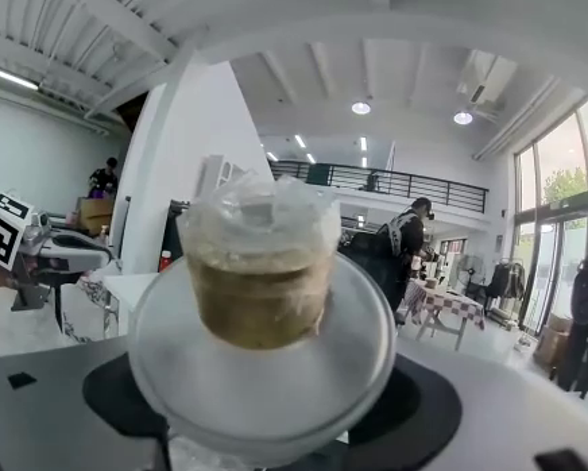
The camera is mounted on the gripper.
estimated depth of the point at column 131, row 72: 63 in
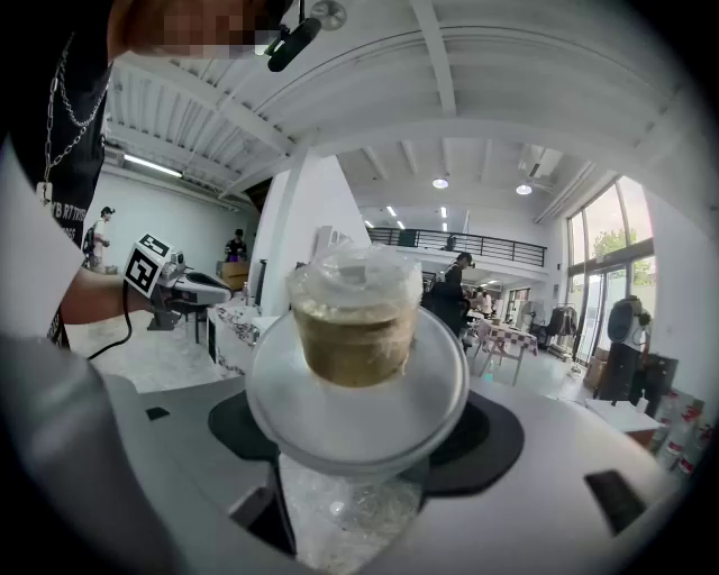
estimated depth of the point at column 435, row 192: 255 in
